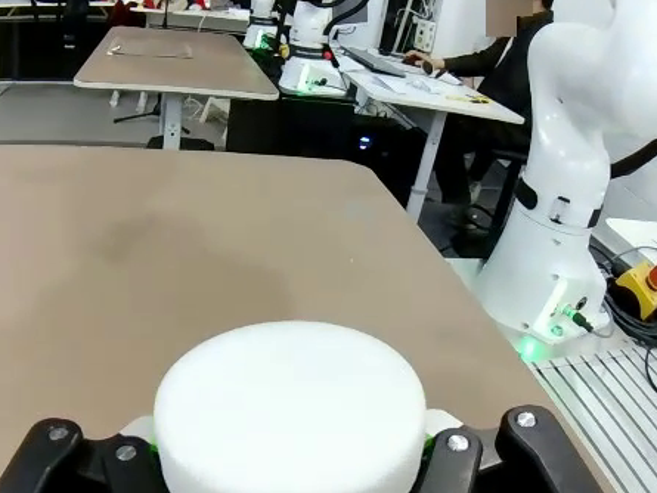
* **farther item, the point at (374, 37) vs the cap at (290, 431):** point at (374, 37)
* **farther item, the point at (415, 201) vs the point at (378, 315):** point at (415, 201)
* **farther item, the point at (363, 387) vs the point at (232, 163):** point at (232, 163)
